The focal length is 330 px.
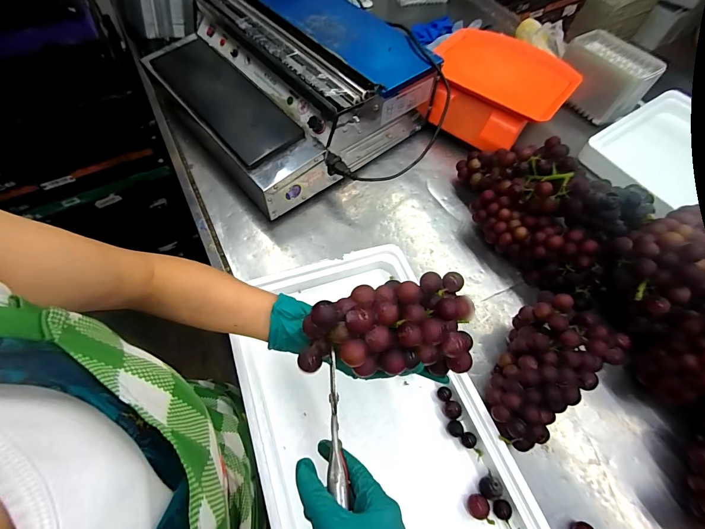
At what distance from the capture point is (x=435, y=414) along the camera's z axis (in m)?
0.50

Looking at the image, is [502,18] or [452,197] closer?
[452,197]

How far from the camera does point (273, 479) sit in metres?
0.39

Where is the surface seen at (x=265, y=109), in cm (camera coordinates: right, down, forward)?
(-17.5, -31.2, 67.2)

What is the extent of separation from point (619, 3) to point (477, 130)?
2039 mm

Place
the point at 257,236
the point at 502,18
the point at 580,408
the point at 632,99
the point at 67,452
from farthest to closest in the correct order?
1. the point at 502,18
2. the point at 632,99
3. the point at 257,236
4. the point at 580,408
5. the point at 67,452

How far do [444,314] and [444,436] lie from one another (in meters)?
0.25

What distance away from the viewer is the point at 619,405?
21.25 inches

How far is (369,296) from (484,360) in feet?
1.14

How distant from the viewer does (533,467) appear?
48.4 centimetres

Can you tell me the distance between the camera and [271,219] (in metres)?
0.66

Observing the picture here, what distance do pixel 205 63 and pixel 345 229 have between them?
508mm

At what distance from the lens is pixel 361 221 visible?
27.16 inches

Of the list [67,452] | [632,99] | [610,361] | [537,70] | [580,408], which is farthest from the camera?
[632,99]

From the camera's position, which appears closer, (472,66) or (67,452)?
(67,452)

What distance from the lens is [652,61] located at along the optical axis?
793mm

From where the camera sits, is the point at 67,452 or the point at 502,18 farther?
the point at 502,18

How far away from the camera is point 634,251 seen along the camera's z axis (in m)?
0.49

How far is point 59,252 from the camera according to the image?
23.0cm

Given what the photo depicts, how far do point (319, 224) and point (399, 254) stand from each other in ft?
0.62

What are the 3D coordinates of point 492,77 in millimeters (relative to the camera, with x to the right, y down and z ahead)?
(307, -408, 729)

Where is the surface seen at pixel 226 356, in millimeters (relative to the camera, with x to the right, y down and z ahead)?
(-510, 373, 1350)

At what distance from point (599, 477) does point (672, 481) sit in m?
0.12
